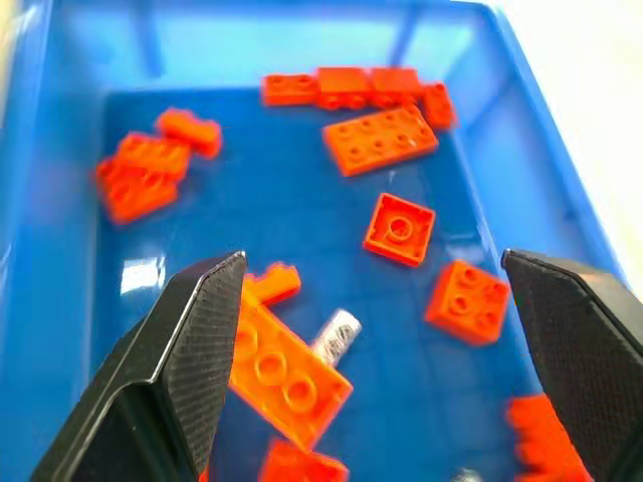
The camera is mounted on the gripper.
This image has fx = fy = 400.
In the real scene, the spot at (324, 115) and the spot at (438, 354) are separated by 14.0 cm, point to point.
The distance between the lens and the long orange brick at pixel (276, 370) is 14.8 cm.
Of the spot at (227, 148) and the spot at (438, 354), the lower depth value goes to the spot at (438, 354).
